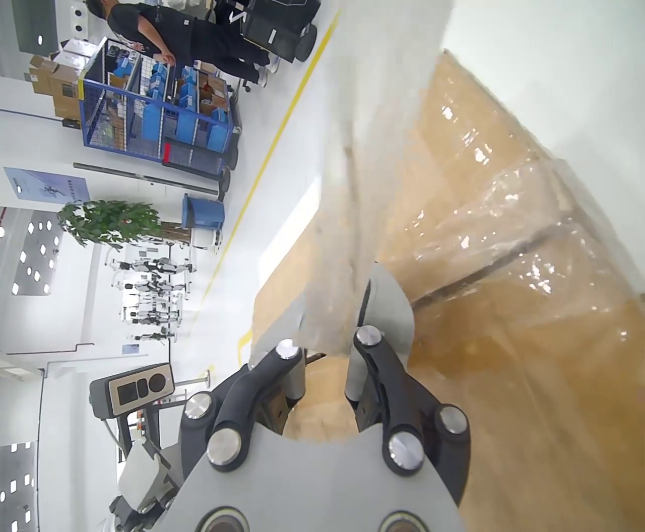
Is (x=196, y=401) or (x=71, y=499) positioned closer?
(x=196, y=401)

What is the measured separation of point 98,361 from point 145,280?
1.48 meters

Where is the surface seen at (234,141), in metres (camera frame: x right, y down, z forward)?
(-1.129, -1.734, 3.246)

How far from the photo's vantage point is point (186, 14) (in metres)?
1.74

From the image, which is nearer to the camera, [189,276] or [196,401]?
[196,401]

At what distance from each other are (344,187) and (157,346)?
5.32 meters

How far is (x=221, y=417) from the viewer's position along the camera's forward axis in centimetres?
6.5

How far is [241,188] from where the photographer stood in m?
2.98

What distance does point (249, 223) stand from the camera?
2739 millimetres

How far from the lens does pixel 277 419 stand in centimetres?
8.4

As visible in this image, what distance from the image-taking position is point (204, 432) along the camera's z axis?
66 mm

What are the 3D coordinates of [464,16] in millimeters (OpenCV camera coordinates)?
(179, -310, 263)

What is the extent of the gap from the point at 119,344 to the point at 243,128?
4.04m

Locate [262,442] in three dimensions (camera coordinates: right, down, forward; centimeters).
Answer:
(-1.4, 4.3, 6.2)

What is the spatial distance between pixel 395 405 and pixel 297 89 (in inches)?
93.08

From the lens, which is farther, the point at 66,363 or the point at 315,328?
the point at 66,363

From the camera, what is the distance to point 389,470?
5.6 centimetres

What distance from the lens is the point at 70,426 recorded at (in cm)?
337.6

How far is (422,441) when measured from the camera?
0.06 m

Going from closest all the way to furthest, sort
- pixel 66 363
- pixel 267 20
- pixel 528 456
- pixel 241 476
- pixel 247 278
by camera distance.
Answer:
pixel 241 476 → pixel 528 456 → pixel 267 20 → pixel 247 278 → pixel 66 363

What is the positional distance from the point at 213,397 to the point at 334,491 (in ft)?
0.14

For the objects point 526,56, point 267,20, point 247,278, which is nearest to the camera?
point 526,56

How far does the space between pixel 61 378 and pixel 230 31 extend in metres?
5.18
